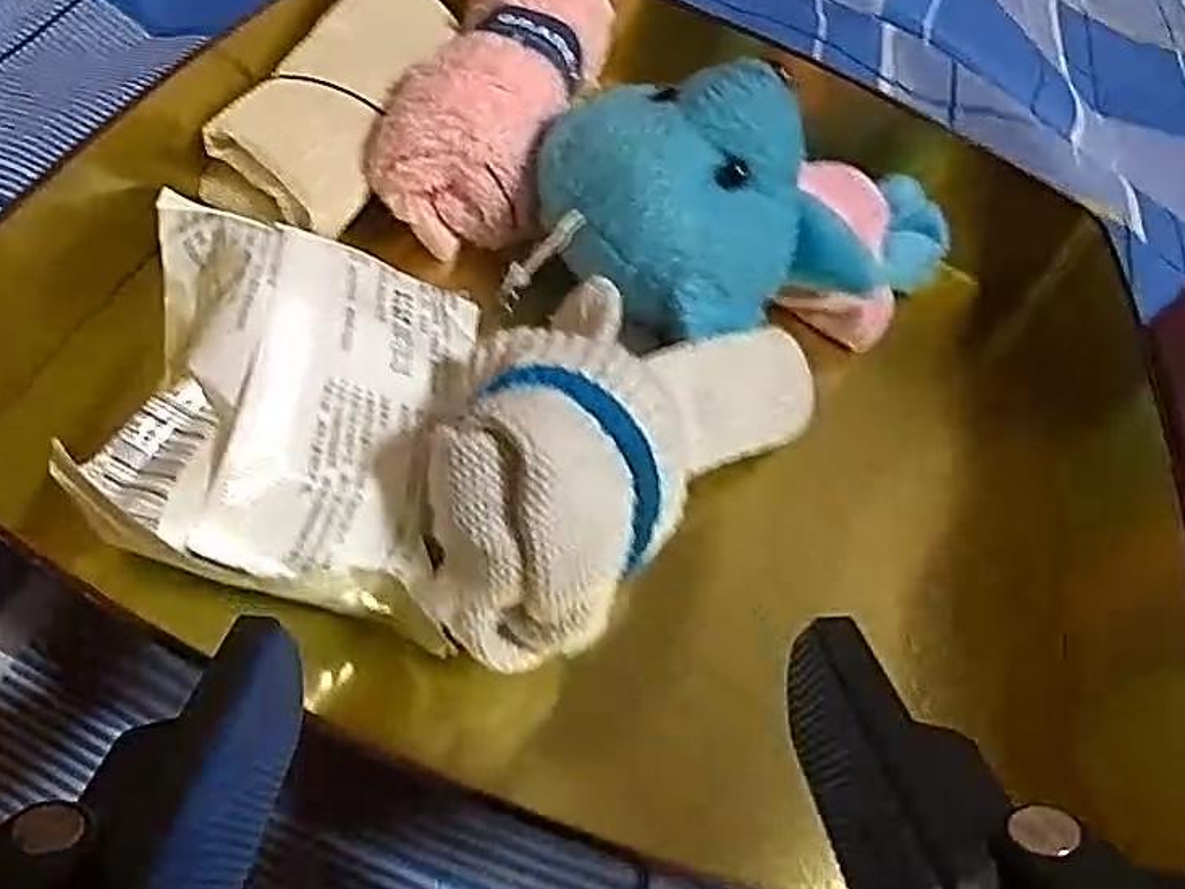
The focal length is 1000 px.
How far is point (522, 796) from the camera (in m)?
0.182
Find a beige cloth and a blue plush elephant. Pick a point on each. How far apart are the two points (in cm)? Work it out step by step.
Beige cloth: at (290, 144), depth ≈ 25.4 cm
Blue plush elephant: at (666, 189), depth ≈ 23.7 cm
Offset in the image plane ≈ 9.8 cm
Depth offset = 25.4 − 23.7 = 1.7 cm
Straight-line distance = √(offset in the image plane² + depth offset²) = √(9.8² + 1.7²) = 9.9 cm
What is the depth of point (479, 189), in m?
0.261
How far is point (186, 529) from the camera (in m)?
0.169
